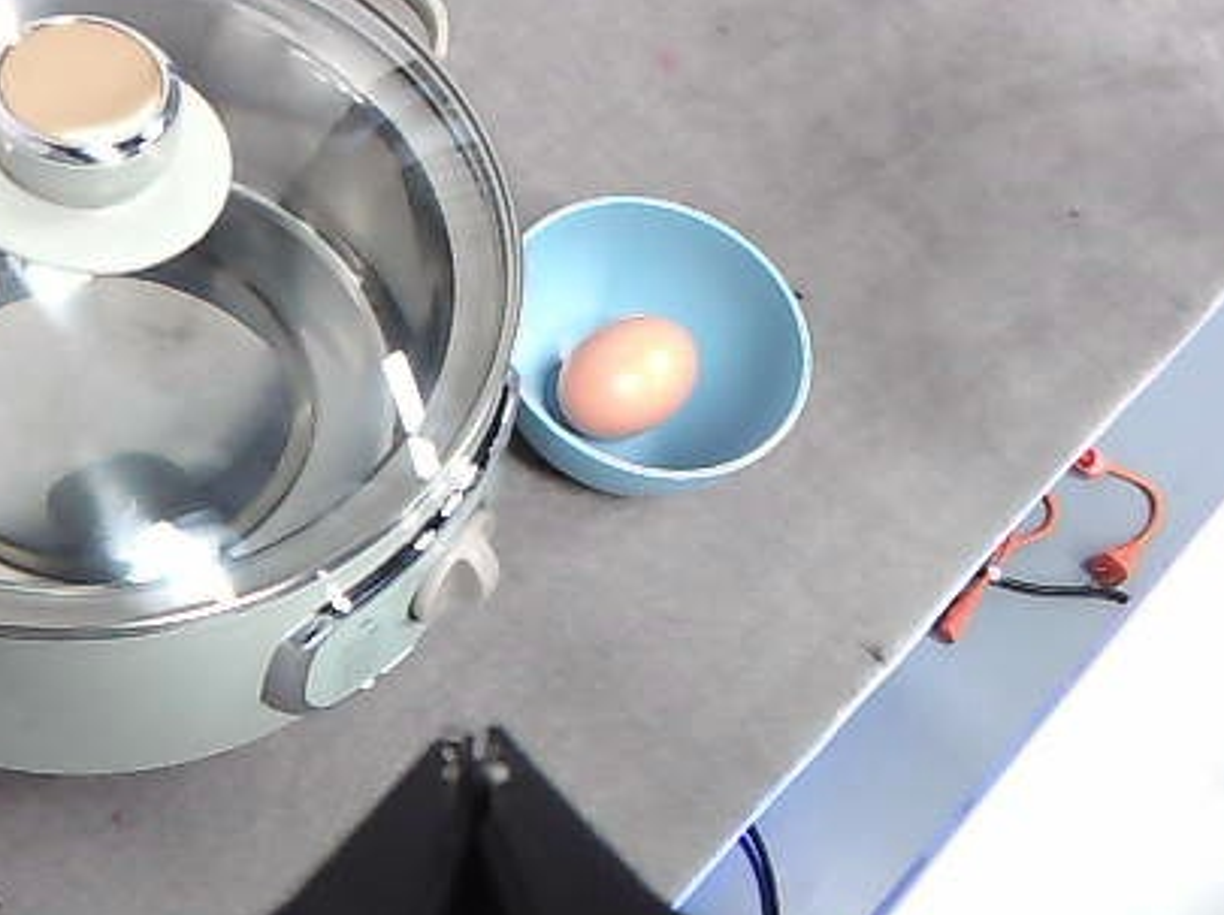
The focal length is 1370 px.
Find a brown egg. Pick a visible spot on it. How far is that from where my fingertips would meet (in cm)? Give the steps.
Where the fingertips would meet: at (472, 773), depth ≈ 13.3 cm
Brown egg: at (627, 375), depth ≈ 50.5 cm
Ahead = object depth - fingertip depth = 50.5 - 13.3 = 37.2 cm
Right of the fingertips ≈ 5.7 cm
Down from the fingertips ≈ -7.2 cm
Distance = sqrt(ahead^2 + right^2 + down^2) = sqrt(37.2^2 + 5.7^2 + (-7.2)^2) = 38.3 cm
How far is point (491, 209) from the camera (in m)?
0.414
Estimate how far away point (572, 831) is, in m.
0.107
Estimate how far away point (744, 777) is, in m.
0.484
